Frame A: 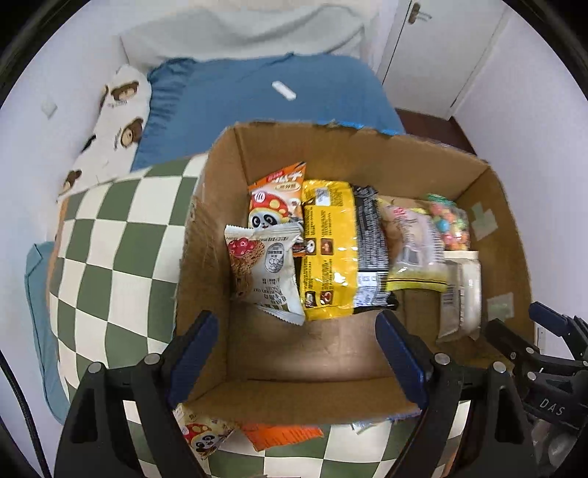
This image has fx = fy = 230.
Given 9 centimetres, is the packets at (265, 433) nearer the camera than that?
No.
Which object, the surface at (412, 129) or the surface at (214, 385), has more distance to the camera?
The surface at (412, 129).
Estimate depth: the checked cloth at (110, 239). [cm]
About 24.4 centimetres.
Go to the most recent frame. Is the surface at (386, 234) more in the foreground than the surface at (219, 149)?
No.
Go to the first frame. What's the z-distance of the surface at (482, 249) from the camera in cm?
About 22.1 centimetres.
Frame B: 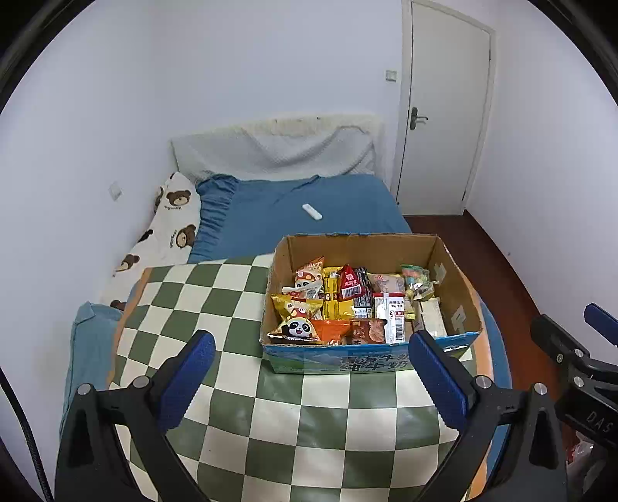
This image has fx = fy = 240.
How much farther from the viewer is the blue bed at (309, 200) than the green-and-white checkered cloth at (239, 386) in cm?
About 101.3 centimetres.
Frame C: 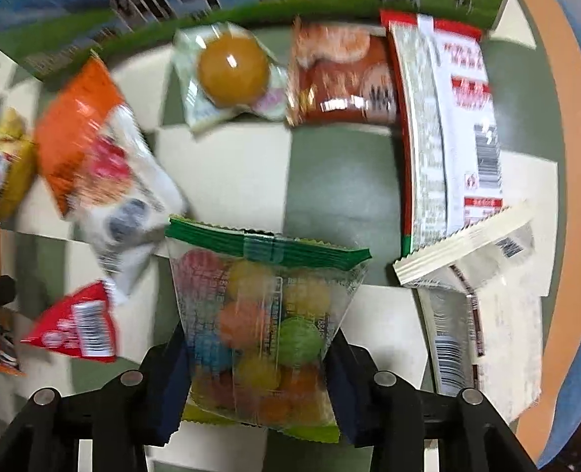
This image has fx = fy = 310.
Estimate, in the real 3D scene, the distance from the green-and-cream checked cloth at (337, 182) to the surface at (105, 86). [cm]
About 14.8 centimetres.
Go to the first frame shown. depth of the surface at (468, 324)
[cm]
About 19.2 centimetres.
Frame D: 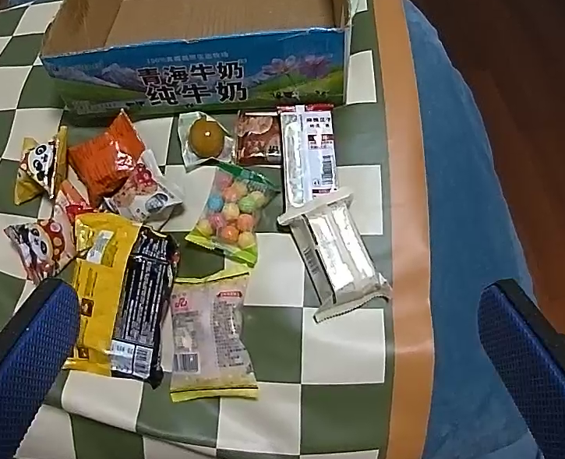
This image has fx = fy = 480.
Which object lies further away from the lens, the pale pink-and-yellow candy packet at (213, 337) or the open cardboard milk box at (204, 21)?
The open cardboard milk box.
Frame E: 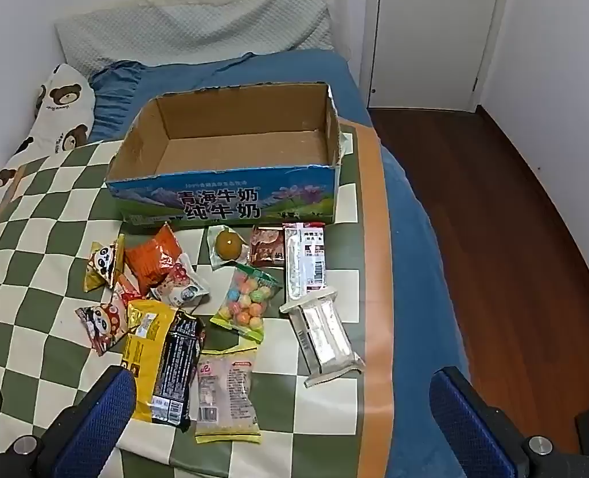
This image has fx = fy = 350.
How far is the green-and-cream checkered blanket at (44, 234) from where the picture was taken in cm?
About 52.7 centimetres.
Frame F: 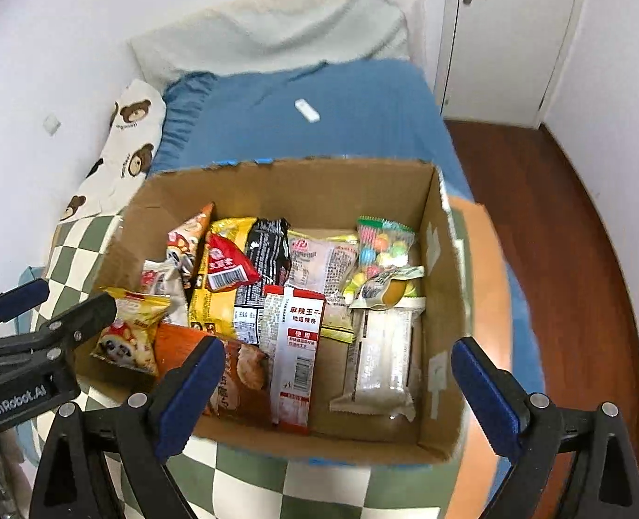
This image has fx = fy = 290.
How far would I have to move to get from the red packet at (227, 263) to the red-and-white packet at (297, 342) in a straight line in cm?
About 9.4 centimetres.
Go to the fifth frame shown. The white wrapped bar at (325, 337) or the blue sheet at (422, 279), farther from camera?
The blue sheet.
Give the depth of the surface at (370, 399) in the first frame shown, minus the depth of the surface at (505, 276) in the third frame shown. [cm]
2.3 centimetres.
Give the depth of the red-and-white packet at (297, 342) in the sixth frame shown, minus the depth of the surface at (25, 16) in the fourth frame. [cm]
-38.3 centimetres.
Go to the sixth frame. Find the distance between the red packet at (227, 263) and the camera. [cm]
About 25.4 centimetres.
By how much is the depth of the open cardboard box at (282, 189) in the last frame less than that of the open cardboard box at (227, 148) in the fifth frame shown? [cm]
34.5 centimetres.
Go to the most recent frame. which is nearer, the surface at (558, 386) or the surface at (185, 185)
The surface at (185, 185).
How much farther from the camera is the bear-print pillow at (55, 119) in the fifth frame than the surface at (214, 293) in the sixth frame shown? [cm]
91.7 centimetres.
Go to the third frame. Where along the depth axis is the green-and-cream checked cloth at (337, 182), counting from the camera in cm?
About 13.6 centimetres.
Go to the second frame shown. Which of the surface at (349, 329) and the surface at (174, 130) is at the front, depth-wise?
The surface at (349, 329).
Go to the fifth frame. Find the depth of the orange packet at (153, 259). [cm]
About 48.1 centimetres.
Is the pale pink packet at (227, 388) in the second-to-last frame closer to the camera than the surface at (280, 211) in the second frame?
Yes.
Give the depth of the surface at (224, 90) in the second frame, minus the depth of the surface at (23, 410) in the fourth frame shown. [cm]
107.5 centimetres.
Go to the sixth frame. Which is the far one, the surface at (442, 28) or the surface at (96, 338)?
The surface at (442, 28).
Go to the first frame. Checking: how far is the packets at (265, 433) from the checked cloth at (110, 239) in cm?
About 32.1 centimetres.
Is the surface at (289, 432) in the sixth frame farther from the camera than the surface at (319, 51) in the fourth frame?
No.
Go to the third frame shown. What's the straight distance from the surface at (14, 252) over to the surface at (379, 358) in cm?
About 27.3 centimetres.
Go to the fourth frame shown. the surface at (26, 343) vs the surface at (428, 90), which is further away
The surface at (428, 90).
